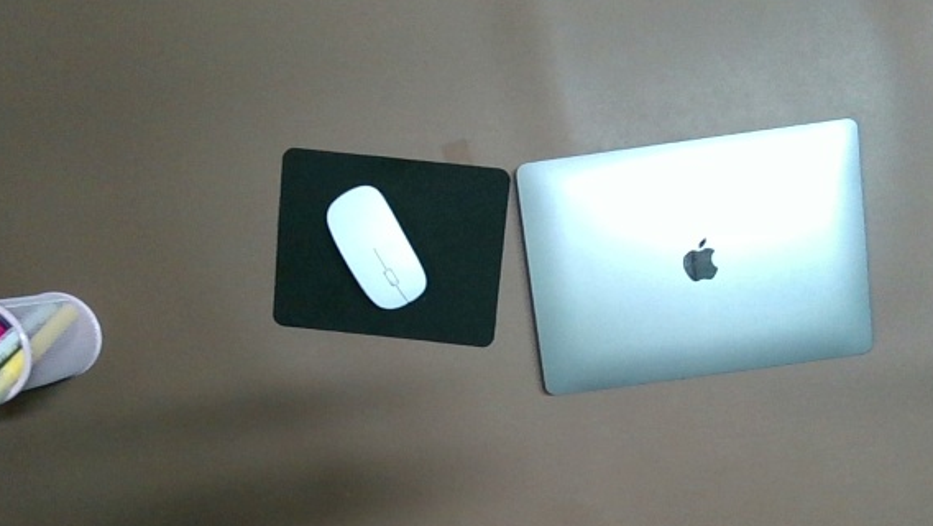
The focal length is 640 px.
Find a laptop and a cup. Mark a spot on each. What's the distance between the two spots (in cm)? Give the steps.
Laptop: at (703, 257), depth ~ 57.0 cm
Cup: at (50, 342), depth ~ 53.9 cm
Difference across the image ~ 57.2 cm
Depth difference = 57.0 - 53.9 = 3.1 cm
Distance = sqrt(difference across the image**2 + depth difference**2) = sqrt(57.2**2 + 3.1**2) = 57.3 cm
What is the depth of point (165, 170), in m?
0.574
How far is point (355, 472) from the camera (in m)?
0.608
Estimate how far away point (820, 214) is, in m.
0.564
